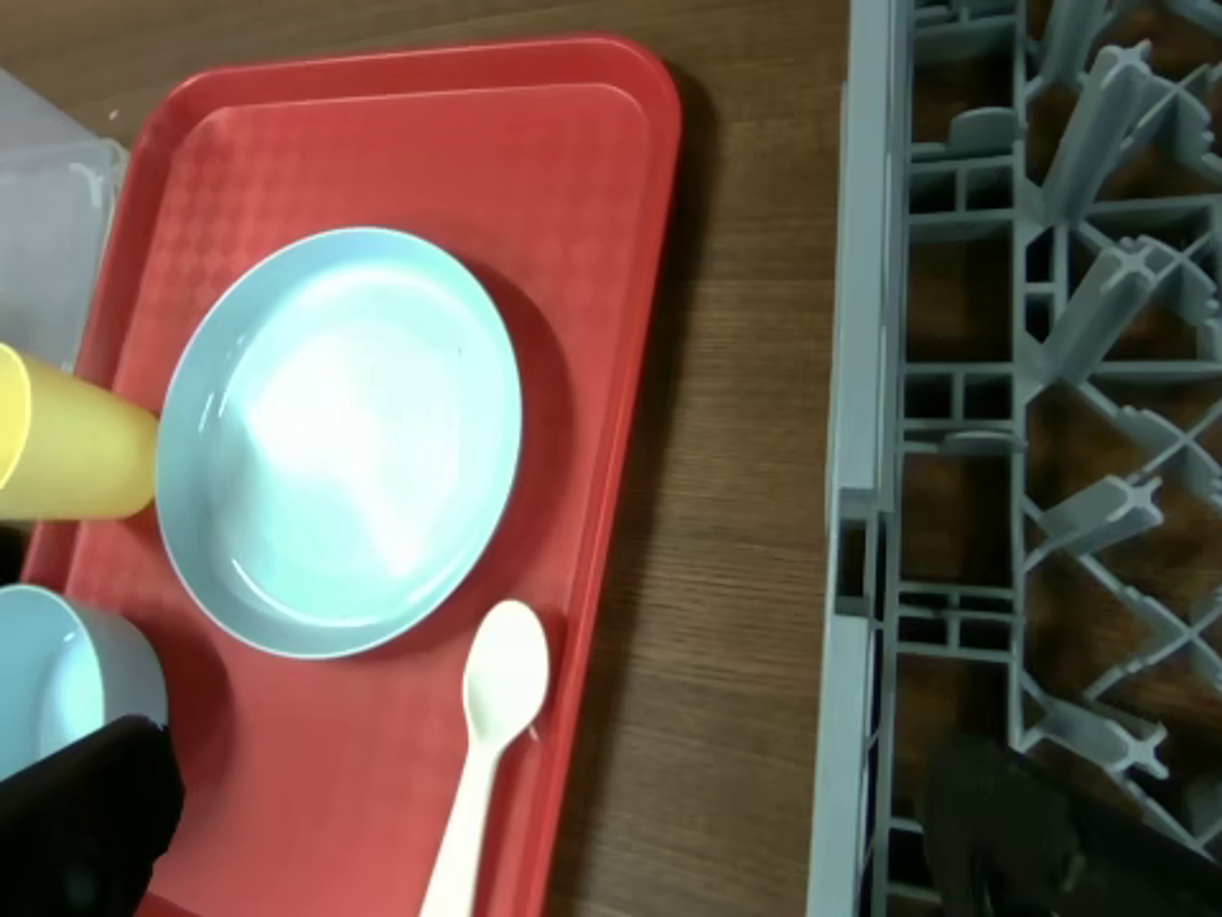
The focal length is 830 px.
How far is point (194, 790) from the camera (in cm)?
36.4
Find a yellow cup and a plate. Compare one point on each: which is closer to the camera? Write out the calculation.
Yellow cup: at (31, 447), depth ≈ 33.0 cm
Plate: at (342, 403), depth ≈ 36.9 cm
Compare the depths: 33.0 < 36.9
Closer to the camera: yellow cup
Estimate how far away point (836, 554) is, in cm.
18.7
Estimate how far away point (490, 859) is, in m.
0.307
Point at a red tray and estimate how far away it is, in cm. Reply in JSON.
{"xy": [490, 149], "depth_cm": 36.7}
